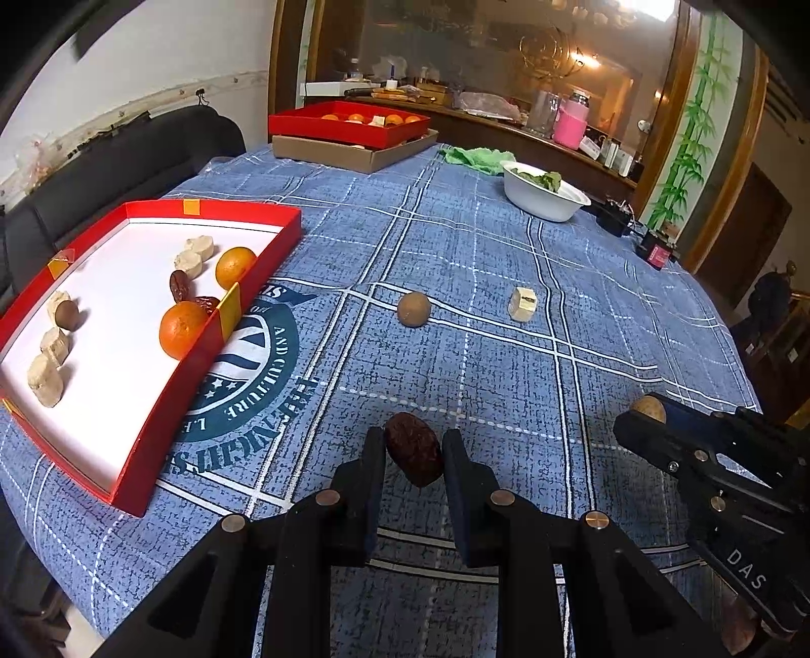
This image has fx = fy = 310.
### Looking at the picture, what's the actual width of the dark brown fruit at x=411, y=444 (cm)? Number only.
1.9

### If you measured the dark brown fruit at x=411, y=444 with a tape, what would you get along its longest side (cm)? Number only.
2.9

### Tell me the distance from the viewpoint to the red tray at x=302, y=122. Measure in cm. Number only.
38.2

